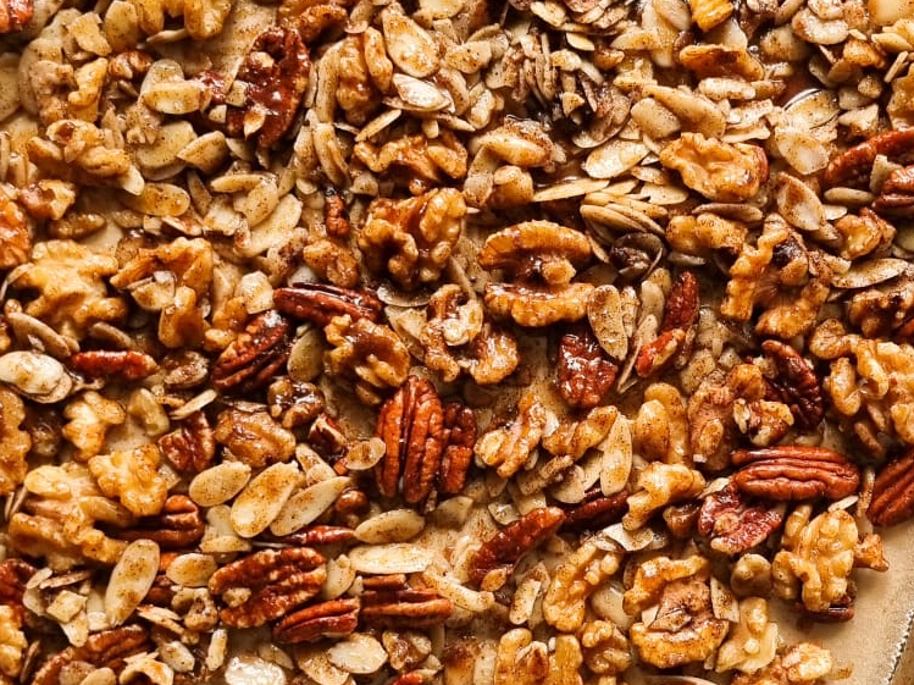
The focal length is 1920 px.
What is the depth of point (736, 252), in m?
0.451
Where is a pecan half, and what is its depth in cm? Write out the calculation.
Position in the image: (421, 442)
Endpoints: (415, 504), (427, 379)
Size in the image = sqrt((427 - 415)^2 + (504 - 379)^2) = 126 px
True size ≈ 2.9 cm
Distance from the camera = focal length * true size / size in the image = 1920 * 2.9 / 126 = 44.2 cm
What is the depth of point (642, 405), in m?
0.456
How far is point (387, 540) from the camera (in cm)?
45.7
